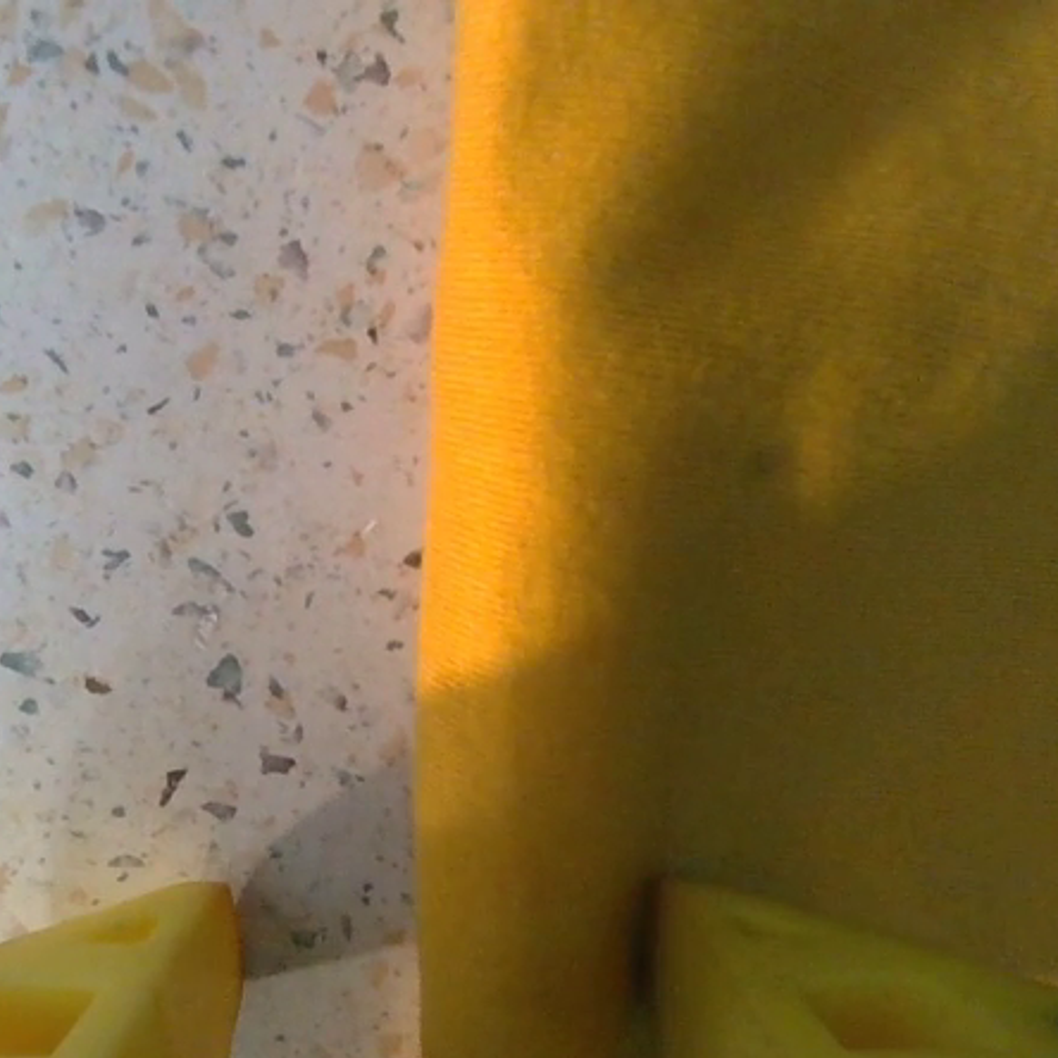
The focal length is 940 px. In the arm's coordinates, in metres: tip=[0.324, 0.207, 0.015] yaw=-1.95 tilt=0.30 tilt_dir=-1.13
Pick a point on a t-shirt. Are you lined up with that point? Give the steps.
T-shirt: at (804, 477)
Where the gripper would land: (439, 928)
Offset right in the picture ≈ 0.031 m
Offset up in the picture ≈ 0.046 m
Picture right, in the arm's axes = (cos(yaw), sin(yaw)) = (cos(-1.95), sin(-1.95)) = (-0.370, -0.929)
Picture up, in the arm's axes = (-sin(yaw), cos(yaw)) = (0.929, -0.370)
Move = offset right × picture right + offset up × picture up = 0.031 × (-0.370, -0.929) + 0.046 × (0.929, -0.370) = (0.031, -0.046) m
Goal = tip + move = (0.324, 0.207) + (0.031, -0.046) = (0.355, 0.161) m
Distance to move = √(0.031² + (-0.046)²) = 0.055 m
Lined up (within 0.02 m)? 0.055 ≥ 0.02, so no
